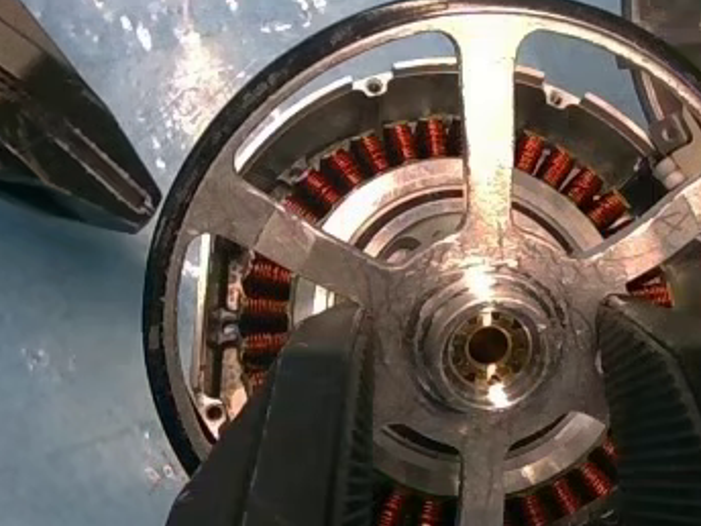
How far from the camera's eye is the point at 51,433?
0.157 meters

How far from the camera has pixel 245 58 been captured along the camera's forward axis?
0.186 metres

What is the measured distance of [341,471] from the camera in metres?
0.067

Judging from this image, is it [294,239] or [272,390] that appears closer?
[272,390]

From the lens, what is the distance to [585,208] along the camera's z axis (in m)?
0.117

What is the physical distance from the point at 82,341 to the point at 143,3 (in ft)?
0.264

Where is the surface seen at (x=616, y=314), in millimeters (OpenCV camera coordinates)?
(30, 6, 89)

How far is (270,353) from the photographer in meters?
0.115

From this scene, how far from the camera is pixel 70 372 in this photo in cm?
16.1

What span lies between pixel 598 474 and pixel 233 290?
0.185 feet

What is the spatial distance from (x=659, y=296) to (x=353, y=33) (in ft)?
0.192

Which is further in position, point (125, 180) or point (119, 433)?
point (119, 433)

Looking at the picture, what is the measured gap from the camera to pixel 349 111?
4.55 inches

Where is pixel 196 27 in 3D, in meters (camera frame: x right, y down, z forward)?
(-0.035, -0.055, 0.188)

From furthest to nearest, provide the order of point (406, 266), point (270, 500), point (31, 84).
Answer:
1. point (31, 84)
2. point (406, 266)
3. point (270, 500)

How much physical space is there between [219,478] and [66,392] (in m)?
0.101

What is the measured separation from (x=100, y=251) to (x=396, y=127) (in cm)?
8.0

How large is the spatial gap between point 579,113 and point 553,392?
0.150ft

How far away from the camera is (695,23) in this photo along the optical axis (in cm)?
12.7

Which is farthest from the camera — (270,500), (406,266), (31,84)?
(31,84)

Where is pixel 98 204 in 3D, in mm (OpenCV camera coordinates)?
(-39, -9, 128)

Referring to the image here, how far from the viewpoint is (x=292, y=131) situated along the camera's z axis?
11.5cm

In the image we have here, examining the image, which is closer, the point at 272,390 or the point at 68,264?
the point at 272,390
